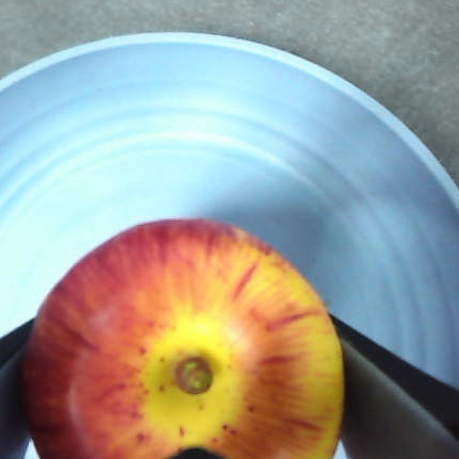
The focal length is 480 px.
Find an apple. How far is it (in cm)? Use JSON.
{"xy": [183, 339], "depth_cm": 8.9}
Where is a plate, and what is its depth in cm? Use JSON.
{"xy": [114, 134], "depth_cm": 17.2}
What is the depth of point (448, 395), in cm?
8.9
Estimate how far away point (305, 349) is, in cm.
9.4
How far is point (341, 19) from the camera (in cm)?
17.2
